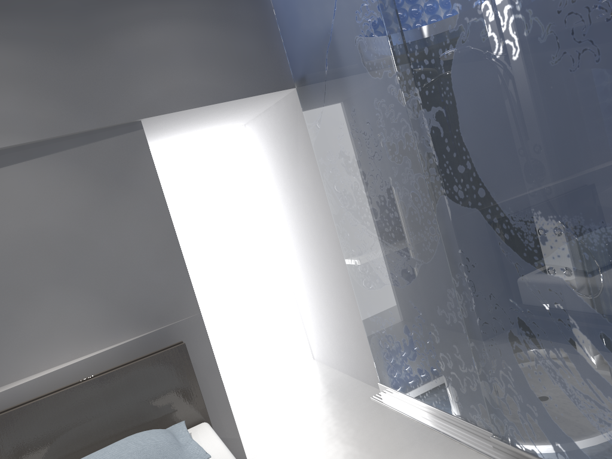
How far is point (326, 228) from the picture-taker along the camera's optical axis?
3.45 m

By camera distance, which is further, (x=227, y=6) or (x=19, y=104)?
(x=227, y=6)

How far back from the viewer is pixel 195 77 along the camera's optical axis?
2965 mm

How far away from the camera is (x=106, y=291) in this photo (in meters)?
2.76

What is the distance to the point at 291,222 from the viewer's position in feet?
12.9

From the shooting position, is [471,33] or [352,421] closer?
[471,33]

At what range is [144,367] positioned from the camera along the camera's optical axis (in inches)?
103

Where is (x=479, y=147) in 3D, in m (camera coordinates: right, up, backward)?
(0.65, 0.31, -1.99)

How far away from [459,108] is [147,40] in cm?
176

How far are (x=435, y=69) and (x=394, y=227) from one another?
0.88 meters

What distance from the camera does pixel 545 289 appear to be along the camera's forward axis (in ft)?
6.24

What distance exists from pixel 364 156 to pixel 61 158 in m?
1.55

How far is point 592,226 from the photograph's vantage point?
1657mm

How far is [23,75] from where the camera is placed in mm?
2593

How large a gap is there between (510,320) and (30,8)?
105 inches

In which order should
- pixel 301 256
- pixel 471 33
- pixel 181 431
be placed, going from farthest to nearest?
pixel 301 256, pixel 181 431, pixel 471 33

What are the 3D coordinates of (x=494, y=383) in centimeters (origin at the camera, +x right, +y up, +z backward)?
(82, -67, -232)

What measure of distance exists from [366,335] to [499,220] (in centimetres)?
161

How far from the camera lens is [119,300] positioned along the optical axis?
2784 millimetres

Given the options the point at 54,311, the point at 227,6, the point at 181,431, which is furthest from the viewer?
the point at 227,6

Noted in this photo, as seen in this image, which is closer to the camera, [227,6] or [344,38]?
[344,38]

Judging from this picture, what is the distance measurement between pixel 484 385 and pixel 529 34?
150 cm

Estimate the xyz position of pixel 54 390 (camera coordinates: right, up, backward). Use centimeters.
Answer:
(-119, -76, -251)
